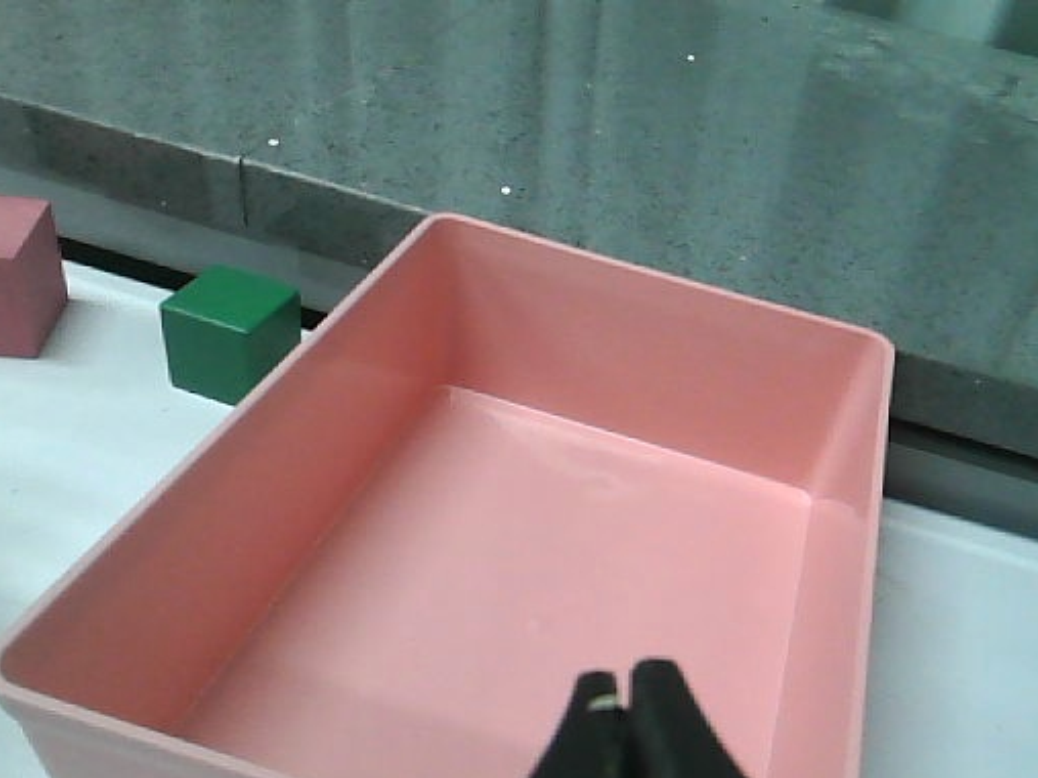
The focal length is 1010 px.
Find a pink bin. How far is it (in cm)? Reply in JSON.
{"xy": [506, 541], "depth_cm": 47.6}
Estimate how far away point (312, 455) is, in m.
0.42
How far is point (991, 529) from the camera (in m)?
0.56
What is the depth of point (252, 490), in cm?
38.3
